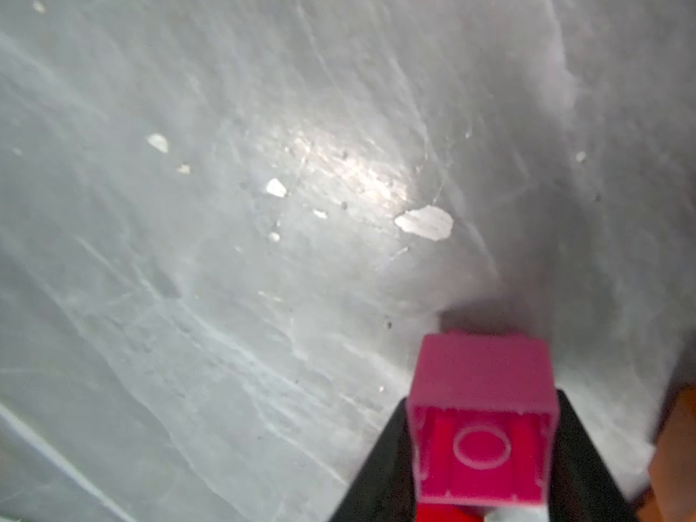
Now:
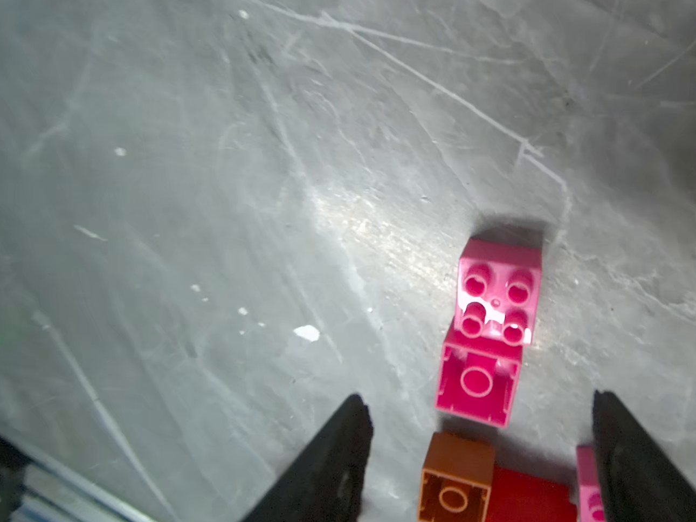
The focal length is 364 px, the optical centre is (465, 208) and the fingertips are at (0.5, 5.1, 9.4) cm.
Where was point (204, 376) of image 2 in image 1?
[195, 333]
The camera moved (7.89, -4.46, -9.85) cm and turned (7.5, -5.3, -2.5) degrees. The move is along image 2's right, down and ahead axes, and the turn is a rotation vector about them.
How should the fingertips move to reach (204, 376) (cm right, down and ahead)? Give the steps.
In image 1: (195, 333)
Lens distortion: small, but non-square pixels can throw off triangulation
Depth by eye ≈ 20.3 cm
Right of the camera ≈ -14.7 cm
Down from the camera ≈ 8.8 cm
From the fingertips = (right, down, depth) - fingertips = (-14.7, 8.8, 20.3) - (0.5, 5.1, 9.4) = (-15.2, 3.7, 10.9) cm
Between the fingers? no
